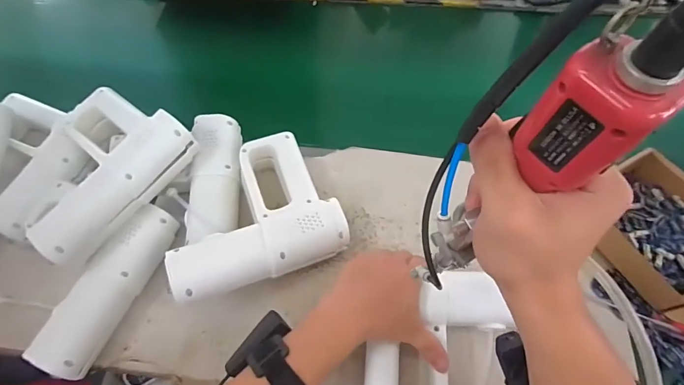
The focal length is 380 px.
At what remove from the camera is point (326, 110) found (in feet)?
3.512

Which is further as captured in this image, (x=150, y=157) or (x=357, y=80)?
(x=357, y=80)

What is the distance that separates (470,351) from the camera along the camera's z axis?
436 millimetres

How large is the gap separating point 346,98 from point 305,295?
0.695 m

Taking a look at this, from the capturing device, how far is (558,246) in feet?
0.629

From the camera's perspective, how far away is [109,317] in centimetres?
45.4

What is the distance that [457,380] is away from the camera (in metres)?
0.431

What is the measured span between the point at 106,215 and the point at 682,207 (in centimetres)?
72.0

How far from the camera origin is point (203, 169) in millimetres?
519

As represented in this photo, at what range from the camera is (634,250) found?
447 millimetres

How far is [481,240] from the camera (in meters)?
0.210

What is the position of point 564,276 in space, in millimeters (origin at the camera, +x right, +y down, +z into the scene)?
(120, 46, 204)

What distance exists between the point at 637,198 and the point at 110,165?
2.187ft

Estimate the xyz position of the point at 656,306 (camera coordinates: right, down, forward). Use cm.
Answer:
(36.5, 13.2, 43.7)

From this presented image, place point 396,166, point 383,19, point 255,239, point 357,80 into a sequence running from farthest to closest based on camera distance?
point 357,80
point 383,19
point 396,166
point 255,239

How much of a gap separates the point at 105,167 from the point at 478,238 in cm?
44.0

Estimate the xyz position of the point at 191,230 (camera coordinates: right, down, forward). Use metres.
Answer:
(-0.193, 0.048, 0.483)

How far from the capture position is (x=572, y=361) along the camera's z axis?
21.9cm

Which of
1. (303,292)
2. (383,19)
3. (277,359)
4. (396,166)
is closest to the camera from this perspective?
(277,359)

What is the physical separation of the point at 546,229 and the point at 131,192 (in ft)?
1.455

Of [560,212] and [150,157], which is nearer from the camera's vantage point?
[560,212]

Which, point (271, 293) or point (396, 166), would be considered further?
point (396, 166)

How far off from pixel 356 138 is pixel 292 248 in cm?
71.6
